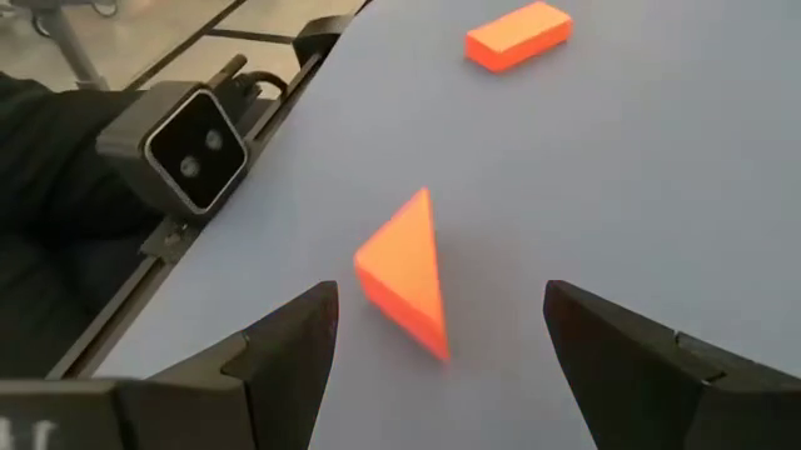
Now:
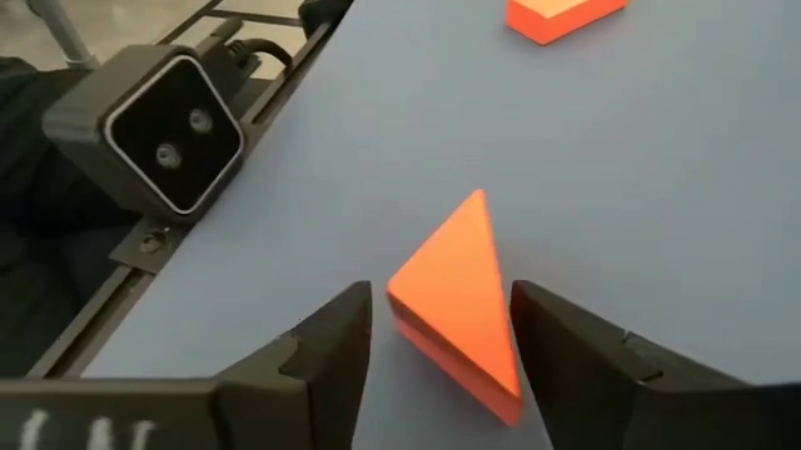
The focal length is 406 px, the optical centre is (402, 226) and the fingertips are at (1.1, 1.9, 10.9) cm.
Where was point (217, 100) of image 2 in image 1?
[226, 123]
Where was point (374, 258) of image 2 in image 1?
[346, 245]
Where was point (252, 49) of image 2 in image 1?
[254, 79]
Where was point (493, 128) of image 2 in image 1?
[449, 140]
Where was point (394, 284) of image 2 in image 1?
[360, 259]
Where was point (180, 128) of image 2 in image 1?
[199, 145]
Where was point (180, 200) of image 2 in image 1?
[198, 202]
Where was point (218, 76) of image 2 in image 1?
[228, 103]
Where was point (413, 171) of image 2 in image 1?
[382, 175]
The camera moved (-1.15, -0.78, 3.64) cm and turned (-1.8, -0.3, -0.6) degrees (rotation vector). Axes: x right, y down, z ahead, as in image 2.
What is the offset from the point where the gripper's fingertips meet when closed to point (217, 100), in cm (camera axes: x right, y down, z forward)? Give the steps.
Same point in image 1: (226, 123)
Lens distortion: small
With the camera's turn undone = (226, 123) rotated by (1.8, 0.3, 0.6) degrees = (228, 108)
Parallax in x = 228 − 217 = 11 px
Pixels from centre = 228 − 402 = -174 px
Depth = (focal length × move right − pixels from centre × move ahead) ÷ parallax = (406 × (-1.15) − (-174) × 3.64) ÷ 11 = (-466.9 − (-633.36)) ÷ 11 = 166.46 ÷ 11 = 15.1 cm
Right of the camera = (x − centre x) × depth ÷ focal length = (217 − 402) × 15.1 ÷ 406 = -6.9 cm
Down from the camera = (y − centre y) × depth ÷ focal length = (100 − 226) × 15.1 ÷ 406 = -4.7 cm
From the fingertips = (right, down, depth) − fingertips = (-6.9, -4.7, 15.1) − (1.1, 1.9, 10.9) = (-8.0, -6.6, 4.2) cm
If I closed now, would that point be between the fingertips? no
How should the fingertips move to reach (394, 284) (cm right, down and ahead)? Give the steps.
Same point in image 1: (360, 259)
Lens distortion: small
With the camera's turn undone = (360, 259) rotated by (1.8, 0.3, 0.6) degrees = (362, 246)
Parallax in y = 246 − 284 = -38 px
Pixels from centre = 246 − 226 = 20 px
Depth = (focal length × move down − pixels from centre × move ahead) ÷ parallax = (406 × (-0.78) − 20 × 3.64) ÷ (-38) = (-316.68 − 72.8) ÷ (-38) = -389.48 ÷ (-38) = 10.2 cm
Right of the camera = (x − centre x) × depth ÷ focal length = (394 − 402) × 10.2 ÷ 406 = -0.2 cm
Down from the camera = (y − centre y) × depth ÷ focal length = (284 − 226) × 10.2 ÷ 406 = 1.5 cm
From the fingertips = (right, down, depth) − fingertips = (-0.2, 1.5, 10.2) − (1.1, 1.9, 10.9) = (-1.3, -0.4, -0.7) cm
If I closed now, would that point be between the fingertips? yes
